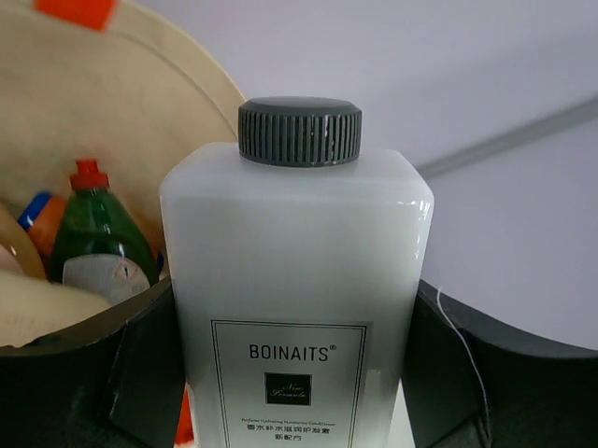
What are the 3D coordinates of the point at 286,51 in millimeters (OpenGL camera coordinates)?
(-20, 246, -506)

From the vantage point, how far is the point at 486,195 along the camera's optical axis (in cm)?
81.5

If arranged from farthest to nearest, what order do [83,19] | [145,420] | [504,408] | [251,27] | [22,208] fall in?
[251,27] > [22,208] > [83,19] > [145,420] > [504,408]

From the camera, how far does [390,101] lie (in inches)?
25.38

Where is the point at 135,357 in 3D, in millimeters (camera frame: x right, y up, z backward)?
(-38, -30, -84)

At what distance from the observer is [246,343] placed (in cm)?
11.4

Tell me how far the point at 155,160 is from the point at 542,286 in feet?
2.43

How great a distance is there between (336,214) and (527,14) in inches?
21.99

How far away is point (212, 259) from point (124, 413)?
0.04m

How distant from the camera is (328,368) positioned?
0.12 m

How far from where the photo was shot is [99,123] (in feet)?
1.04

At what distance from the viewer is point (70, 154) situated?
0.33 meters

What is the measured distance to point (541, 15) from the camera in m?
0.48

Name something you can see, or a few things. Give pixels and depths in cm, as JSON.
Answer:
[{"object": "grey cap", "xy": [299, 131], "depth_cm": 9.8}, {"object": "blue cap", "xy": [35, 206], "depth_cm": 33.7}, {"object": "green red-capped bottle", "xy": [94, 234], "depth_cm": 31.9}]

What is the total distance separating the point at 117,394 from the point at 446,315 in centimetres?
7.8

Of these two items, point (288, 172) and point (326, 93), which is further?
point (326, 93)

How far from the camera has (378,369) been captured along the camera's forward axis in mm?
116
